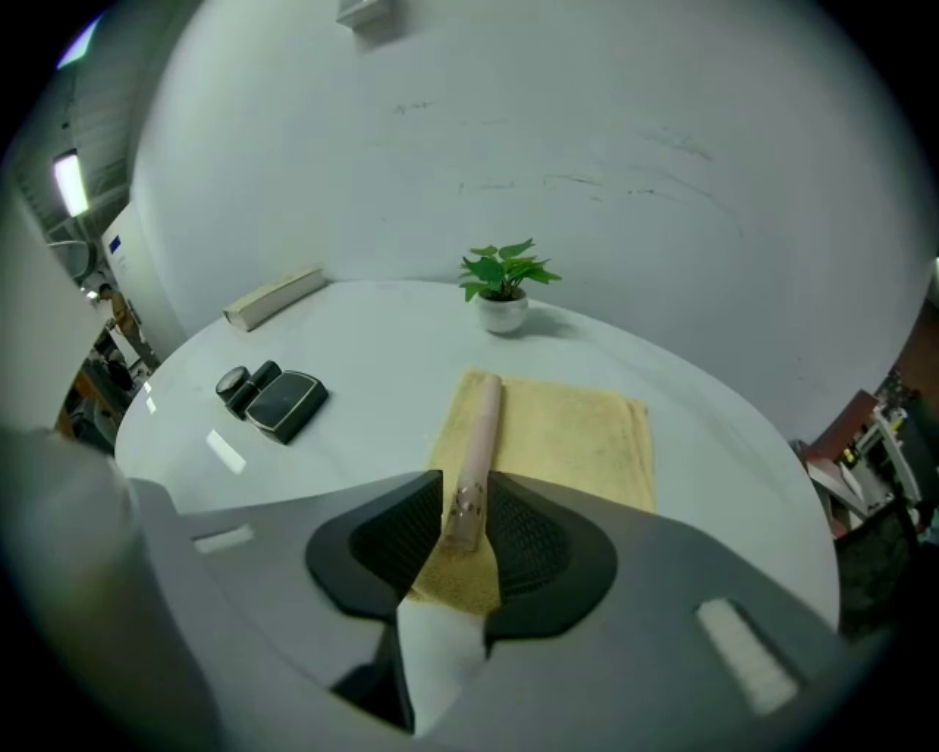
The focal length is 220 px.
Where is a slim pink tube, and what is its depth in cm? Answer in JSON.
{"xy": [464, 523], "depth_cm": 10.2}
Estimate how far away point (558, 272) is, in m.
0.349
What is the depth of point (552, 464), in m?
0.124
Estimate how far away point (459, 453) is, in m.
0.140
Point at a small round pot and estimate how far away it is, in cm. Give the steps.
Pixel: (501, 317)
Edges: (479, 315), (527, 310)
Span in pixels = √((527 - 479)² + (315 - 310)²) = 48 px
Actual span ≈ 5.2 cm
Depth = focal length × actual span / span in pixels = 220 × 5.2 / 48 = 23.8 cm
